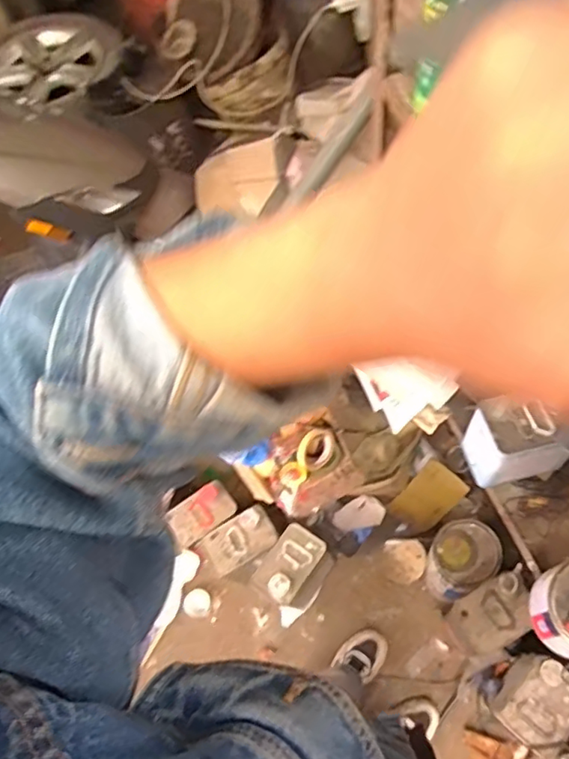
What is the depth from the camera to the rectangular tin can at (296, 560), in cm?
135.6
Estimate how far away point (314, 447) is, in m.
1.24
